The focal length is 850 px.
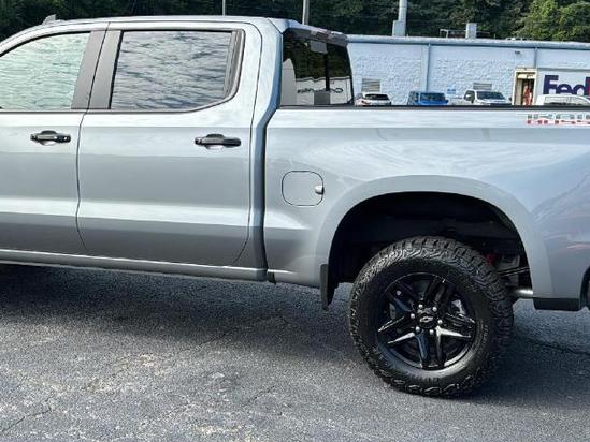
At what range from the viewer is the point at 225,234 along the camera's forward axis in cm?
464

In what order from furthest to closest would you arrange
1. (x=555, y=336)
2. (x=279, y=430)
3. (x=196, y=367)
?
(x=555, y=336)
(x=196, y=367)
(x=279, y=430)

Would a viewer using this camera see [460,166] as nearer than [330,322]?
Yes

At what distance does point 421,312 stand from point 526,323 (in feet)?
5.80

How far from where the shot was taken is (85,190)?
4893mm

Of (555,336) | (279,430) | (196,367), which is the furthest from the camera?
(555,336)

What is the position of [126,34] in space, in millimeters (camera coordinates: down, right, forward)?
(-1108, -1001, 4970)

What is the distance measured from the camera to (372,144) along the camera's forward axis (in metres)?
4.41

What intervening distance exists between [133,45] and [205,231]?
122 centimetres

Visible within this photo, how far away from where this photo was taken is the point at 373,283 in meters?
4.43

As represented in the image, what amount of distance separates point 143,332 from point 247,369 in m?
0.90

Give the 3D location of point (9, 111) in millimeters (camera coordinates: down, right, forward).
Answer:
(-667, -1736, 5060)

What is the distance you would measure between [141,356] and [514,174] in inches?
90.7

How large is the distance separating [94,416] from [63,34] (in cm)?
236

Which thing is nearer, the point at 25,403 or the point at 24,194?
the point at 25,403

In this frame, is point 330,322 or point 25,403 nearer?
point 25,403

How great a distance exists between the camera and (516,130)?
4.23m

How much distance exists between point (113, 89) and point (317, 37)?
4.29 ft

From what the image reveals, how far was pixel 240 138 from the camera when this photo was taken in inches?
181

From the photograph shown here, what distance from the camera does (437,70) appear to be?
132 feet

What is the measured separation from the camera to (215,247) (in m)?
4.70

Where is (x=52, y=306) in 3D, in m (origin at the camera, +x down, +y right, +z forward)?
(0.59, -1.67, 5.83)

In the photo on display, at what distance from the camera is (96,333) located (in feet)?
17.4
